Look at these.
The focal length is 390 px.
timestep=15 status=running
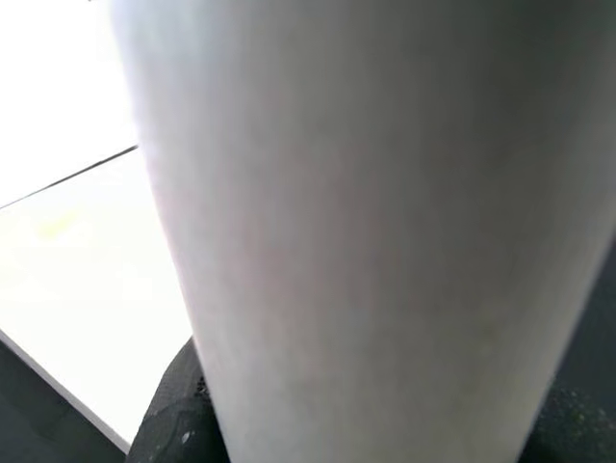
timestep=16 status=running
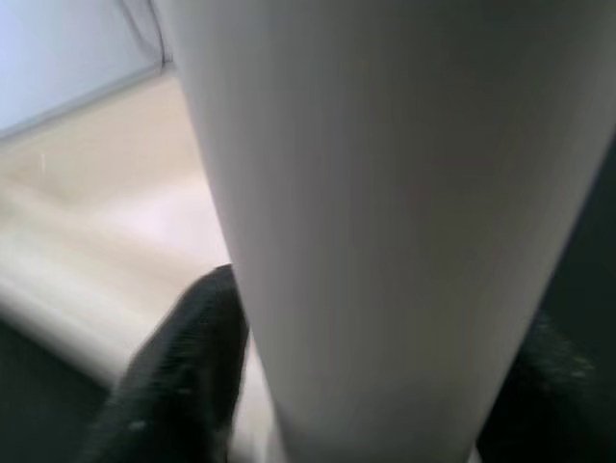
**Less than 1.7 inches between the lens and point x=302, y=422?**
No.

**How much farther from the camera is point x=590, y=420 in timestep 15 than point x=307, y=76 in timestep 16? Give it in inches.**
0.9 inches.

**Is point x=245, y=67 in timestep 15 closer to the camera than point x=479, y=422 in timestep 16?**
Yes.

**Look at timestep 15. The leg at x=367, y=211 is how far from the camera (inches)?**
1.7 inches.

